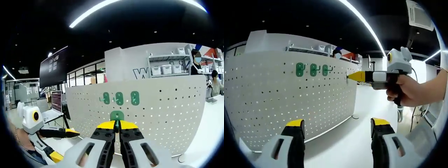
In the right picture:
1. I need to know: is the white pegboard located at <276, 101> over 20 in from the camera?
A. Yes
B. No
B.
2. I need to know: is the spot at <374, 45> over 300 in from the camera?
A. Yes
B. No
B.
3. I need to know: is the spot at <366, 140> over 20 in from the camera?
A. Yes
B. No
B.
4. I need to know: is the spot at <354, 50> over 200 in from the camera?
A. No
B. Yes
A.
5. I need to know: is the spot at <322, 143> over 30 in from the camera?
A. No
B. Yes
A.
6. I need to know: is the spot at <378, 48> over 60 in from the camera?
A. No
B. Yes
B.
